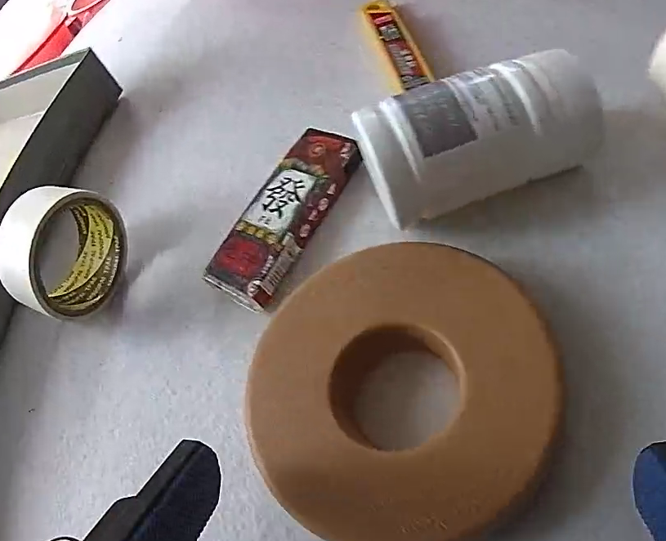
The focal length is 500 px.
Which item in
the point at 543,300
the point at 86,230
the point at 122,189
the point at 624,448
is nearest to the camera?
the point at 624,448

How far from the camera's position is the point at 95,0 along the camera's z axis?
126.3 cm

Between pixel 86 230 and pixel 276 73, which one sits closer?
pixel 86 230

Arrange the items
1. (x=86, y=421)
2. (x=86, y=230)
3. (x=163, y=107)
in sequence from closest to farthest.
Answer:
(x=86, y=421) < (x=86, y=230) < (x=163, y=107)

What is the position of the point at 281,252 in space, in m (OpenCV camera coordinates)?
(-0.016, -0.006, 0.160)

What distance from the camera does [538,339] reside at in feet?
0.375

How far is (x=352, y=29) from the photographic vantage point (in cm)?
22.6

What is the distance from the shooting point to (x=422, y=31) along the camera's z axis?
0.211m

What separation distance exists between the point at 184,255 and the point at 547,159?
0.131 metres

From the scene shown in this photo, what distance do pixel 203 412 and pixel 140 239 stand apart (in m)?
0.083

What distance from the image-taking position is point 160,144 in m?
0.226

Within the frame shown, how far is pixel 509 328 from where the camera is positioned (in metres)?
0.118

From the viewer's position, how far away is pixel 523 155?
0.132m

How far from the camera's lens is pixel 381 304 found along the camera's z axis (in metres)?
0.132

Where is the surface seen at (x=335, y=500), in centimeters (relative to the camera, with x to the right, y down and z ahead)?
(-0.1, 5.5, 11.2)

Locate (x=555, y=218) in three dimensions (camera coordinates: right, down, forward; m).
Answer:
(0.069, -0.017, 0.147)

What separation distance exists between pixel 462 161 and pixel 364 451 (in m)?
0.079

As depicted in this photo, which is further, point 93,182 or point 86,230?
point 93,182

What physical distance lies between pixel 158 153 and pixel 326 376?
0.489 ft

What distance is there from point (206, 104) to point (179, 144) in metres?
0.025

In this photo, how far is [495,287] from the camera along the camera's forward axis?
0.408 ft

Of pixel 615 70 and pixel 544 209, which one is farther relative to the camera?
pixel 615 70

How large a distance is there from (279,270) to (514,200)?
7.9cm
